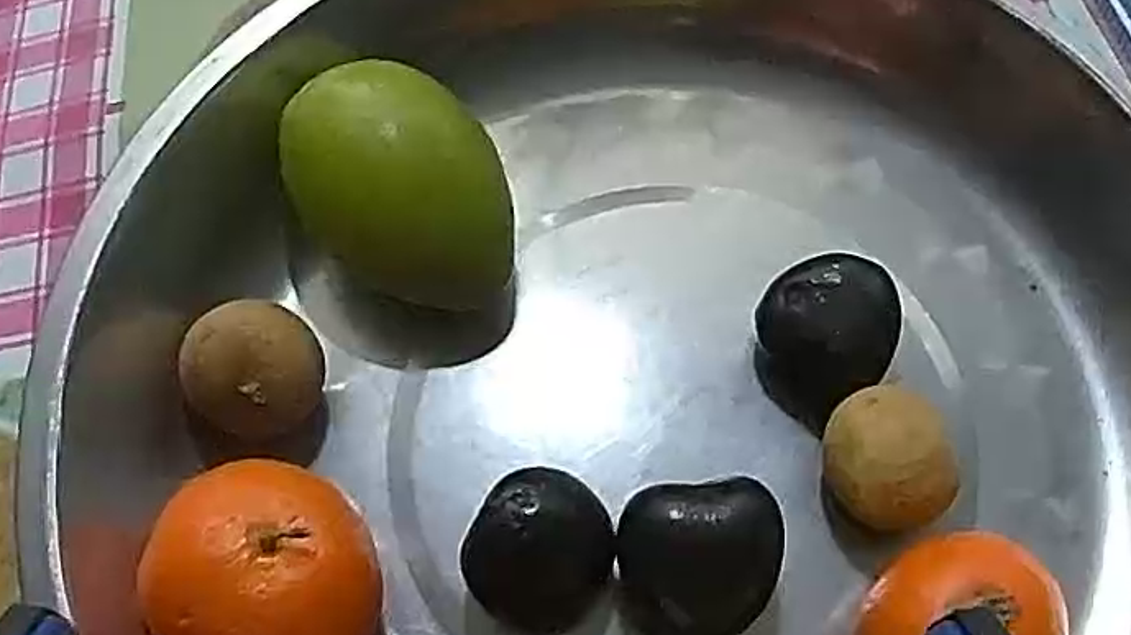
Operator: Set the gripper width for the green fruit at pixel <393, 176>: how wide is it? Tell me briefly.
Robot: Around 3.6 centimetres, I'd say.
Operator: Measure longest side of the green fruit at pixel <393, 176>. Answer in a sentence.
Robot: It's 5.4 centimetres long.
Operator: Give the depth of the steel bowl at pixel <711, 87> relative to the camera. Answer in a sentence.
Robot: It's roughly 22.0 centimetres from the lens.
